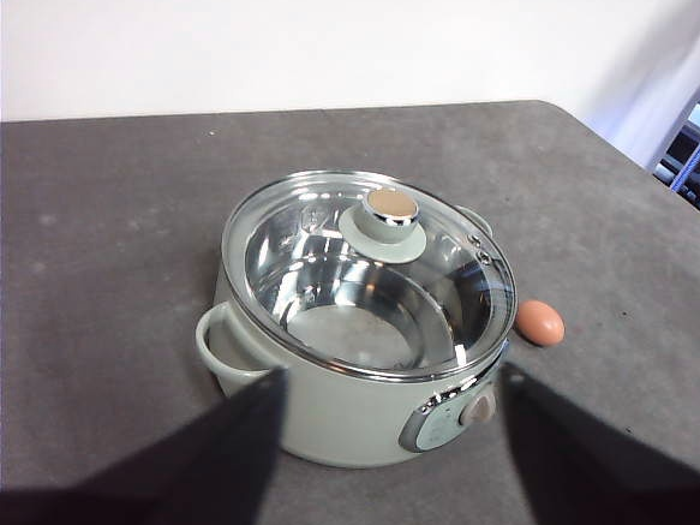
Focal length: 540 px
For this image, determine the depth of the pot at x=364, y=286. Use centimetres. Answer: 53.8
What lateral correction lines the TCP up with the pot at x=364, y=286 in centimetres? Answer: 2.8 to the left
camera to the lid at x=390, y=304 distance pls
Use centimetres. Answer: 53.9
